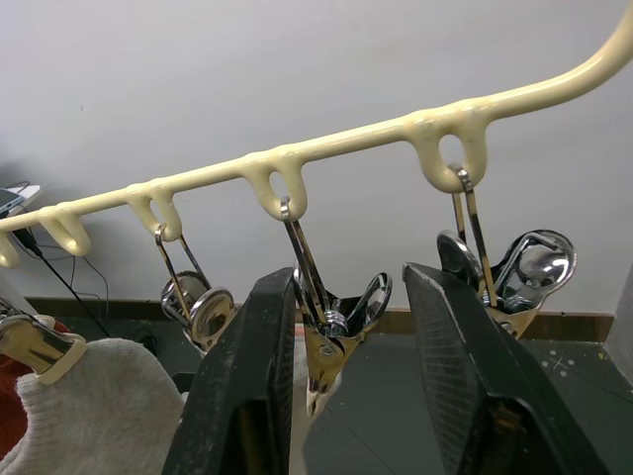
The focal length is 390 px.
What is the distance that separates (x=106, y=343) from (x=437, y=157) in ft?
0.54

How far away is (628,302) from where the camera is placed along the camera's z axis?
81.3 cm

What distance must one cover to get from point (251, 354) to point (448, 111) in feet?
0.22

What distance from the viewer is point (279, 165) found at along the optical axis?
0.10m

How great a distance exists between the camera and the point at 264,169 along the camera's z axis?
10.4 centimetres

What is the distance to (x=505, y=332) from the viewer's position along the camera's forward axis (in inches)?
2.71

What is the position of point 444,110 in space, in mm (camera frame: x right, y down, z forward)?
(29, -28, 87)

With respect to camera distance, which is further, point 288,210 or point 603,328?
point 603,328

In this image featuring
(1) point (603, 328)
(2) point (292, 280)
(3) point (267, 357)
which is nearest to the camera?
(3) point (267, 357)

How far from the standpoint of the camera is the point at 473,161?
0.09m

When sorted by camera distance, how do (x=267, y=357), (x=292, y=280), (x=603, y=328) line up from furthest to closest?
(x=603, y=328), (x=292, y=280), (x=267, y=357)

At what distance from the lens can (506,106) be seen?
8.7 cm

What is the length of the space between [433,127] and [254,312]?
5.7 cm

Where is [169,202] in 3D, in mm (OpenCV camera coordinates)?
(-47, -10, 121)

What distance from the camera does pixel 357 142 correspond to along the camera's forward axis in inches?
3.89

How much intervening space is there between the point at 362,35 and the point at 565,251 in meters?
0.67

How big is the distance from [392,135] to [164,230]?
78 mm

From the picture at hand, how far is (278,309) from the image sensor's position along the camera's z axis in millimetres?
78

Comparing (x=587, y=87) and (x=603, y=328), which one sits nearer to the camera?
(x=587, y=87)

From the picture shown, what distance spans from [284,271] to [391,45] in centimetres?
68.0

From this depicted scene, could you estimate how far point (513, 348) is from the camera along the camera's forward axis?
0.214 ft

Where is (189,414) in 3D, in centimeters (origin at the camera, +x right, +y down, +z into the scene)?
(-2.0, 2.9, 6.1)
